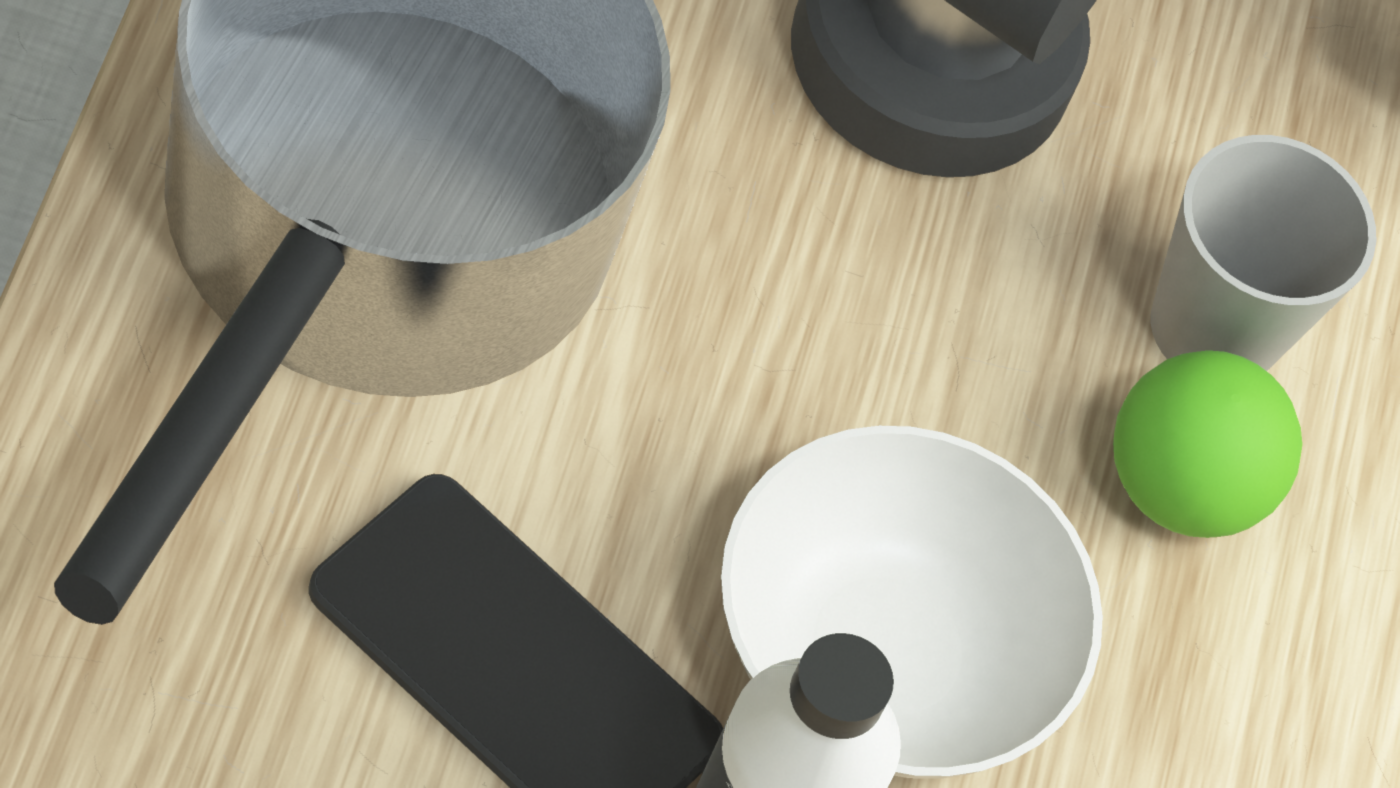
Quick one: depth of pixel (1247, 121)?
The range from the camera to pixel (1247, 121) is 1.53 metres.
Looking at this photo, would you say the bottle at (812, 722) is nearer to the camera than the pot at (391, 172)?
yes
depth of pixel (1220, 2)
Along the camera's viewing axis, pixel (1220, 2) is 1.55 metres out.
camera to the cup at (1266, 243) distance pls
The depth of the cup at (1266, 243) is 1.47 metres.
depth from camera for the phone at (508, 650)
The camera depth at the phone at (508, 650) is 1.34 metres.
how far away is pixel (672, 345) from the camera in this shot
In camera coordinates, pixel (672, 345) has a depth of 1.43 metres.
